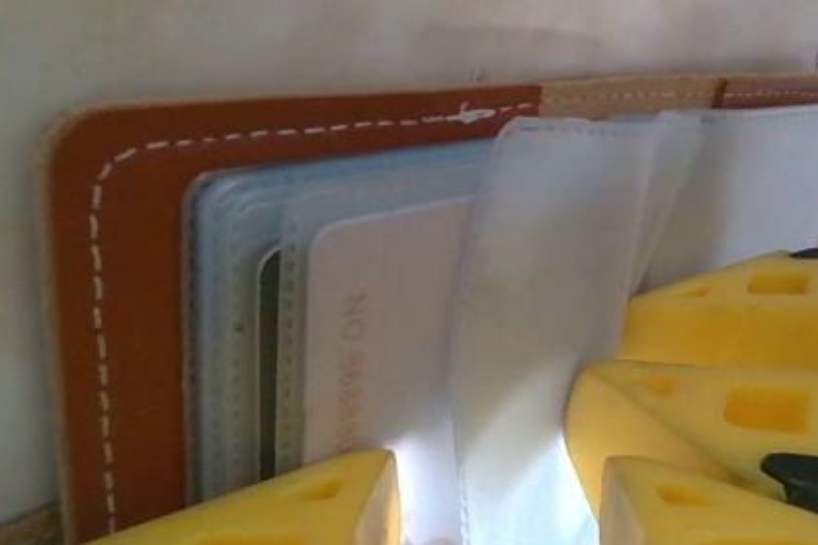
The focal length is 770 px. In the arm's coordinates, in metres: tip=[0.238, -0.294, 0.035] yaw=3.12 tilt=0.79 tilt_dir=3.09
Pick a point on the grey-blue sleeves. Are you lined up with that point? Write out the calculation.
Grey-blue sleeves: at (235, 321)
Going straight down, the gripper lands at: (429, 434)
Offset right in the picture ≈ -0.022 m
Offset up in the picture ≈ 0.029 m
Picture right, in the arm's axes = (cos(yaw), sin(yaw)) = (cos(3.12), sin(3.12)) = (-1.000, 0.022)
Picture up, in the arm's axes = (-sin(yaw), cos(yaw)) = (-0.022, -1.000)
Move = offset right * picture right + offset up * picture up = -0.022 * (-1.000, 0.022) + 0.029 * (-0.022, -1.000) = (0.021, -0.029) m
New position = tip + move = (0.238, -0.294) + (0.021, -0.029) = (0.259, -0.323) m
Length of the move = sqrt(0.021^2 + (-0.029)^2) = 0.036 m
Lined up (within 0.02 m)? 0.036 >= 0.02, so no
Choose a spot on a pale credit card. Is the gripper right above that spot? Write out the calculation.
Pale credit card: at (362, 360)
Going straight down, the gripper lands at: (429, 434)
Offset right in the picture ≈ -0.009 m
Offset up in the picture ≈ 0.018 m
Picture right, in the arm's axes = (cos(yaw), sin(yaw)) = (cos(3.12), sin(3.12)) = (-1.000, 0.022)
Picture up, in the arm's axes = (-sin(yaw), cos(yaw)) = (-0.022, -1.000)
Move = offset right * picture right + offset up * picture up = -0.009 * (-1.000, 0.022) + 0.018 * (-0.022, -1.000) = (0.009, -0.018) m
New position = tip + move = (0.238, -0.294) + (0.009, -0.018) = (0.247, -0.312) m
Length of the move = sqrt(0.009^2 + (-0.018)^2) = 0.02012 m
Lined up (within 0.02 m)? 0.02012 >= 0.02, so no
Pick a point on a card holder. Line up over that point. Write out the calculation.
Card holder: at (127, 284)
Going straight down, the gripper lands at: (429, 434)
Offset right in the picture ≈ -0.030 m
Offset up in the picture ≈ 0.035 m
Picture right, in the arm's axes = (cos(yaw), sin(yaw)) = (cos(3.12), sin(3.12)) = (-1.000, 0.022)
Picture up, in the arm's axes = (-sin(yaw), cos(yaw)) = (-0.022, -1.000)
Move = offset right * picture right + offset up * picture up = -0.030 * (-1.000, 0.022) + 0.035 * (-0.022, -1.000) = (0.029, -0.036) m
New position = tip + move = (0.238, -0.294) + (0.029, -0.036) = (0.267, -0.330) m
Length of the move = sqrt(0.029^2 + (-0.036)^2) = 0.046 m
Lined up before the move (within 0.02 m)? 0.046 >= 0.02, so no
